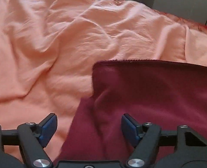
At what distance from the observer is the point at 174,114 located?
189mm

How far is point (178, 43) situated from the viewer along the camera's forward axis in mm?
450

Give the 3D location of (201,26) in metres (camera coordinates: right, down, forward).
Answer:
(0.814, -0.454, 1.095)

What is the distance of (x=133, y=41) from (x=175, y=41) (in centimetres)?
15.6

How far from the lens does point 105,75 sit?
0.666ft

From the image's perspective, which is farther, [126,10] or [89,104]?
[126,10]

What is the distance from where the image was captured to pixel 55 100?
0.848 ft

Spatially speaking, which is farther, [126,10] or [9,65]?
[126,10]

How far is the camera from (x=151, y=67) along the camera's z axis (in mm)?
217

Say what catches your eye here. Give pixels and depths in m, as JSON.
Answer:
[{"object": "dark red garment", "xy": [169, 99], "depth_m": 0.201}, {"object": "orange bed cover", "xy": [22, 50], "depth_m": 0.329}]

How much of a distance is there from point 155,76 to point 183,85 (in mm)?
49

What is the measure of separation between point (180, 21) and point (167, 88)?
1076 mm

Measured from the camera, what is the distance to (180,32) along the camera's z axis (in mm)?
503

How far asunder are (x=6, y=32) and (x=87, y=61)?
26.1 cm

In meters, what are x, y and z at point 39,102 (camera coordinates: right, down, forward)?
(-0.104, 0.030, 0.247)

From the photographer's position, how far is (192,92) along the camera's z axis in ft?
0.736

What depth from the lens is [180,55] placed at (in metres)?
0.404

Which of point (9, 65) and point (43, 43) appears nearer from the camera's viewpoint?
point (9, 65)
